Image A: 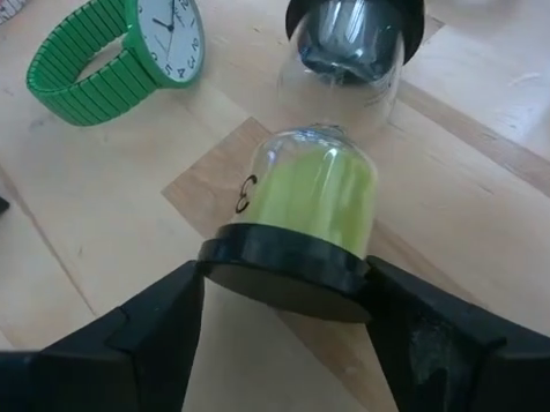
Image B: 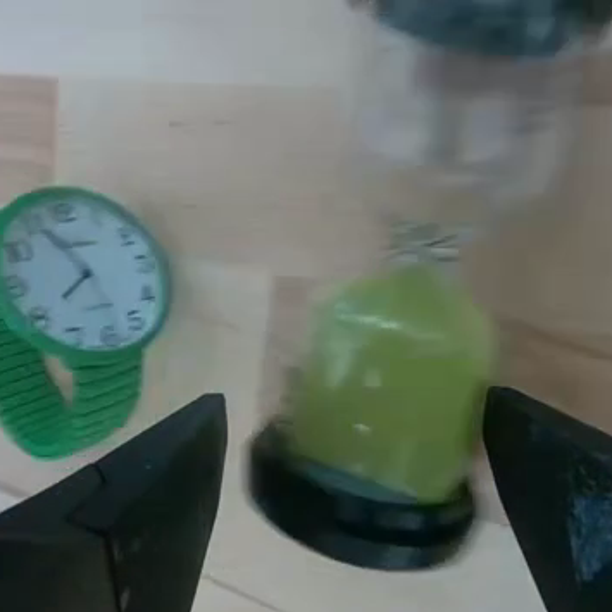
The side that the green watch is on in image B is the left.
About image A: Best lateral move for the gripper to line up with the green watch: left.
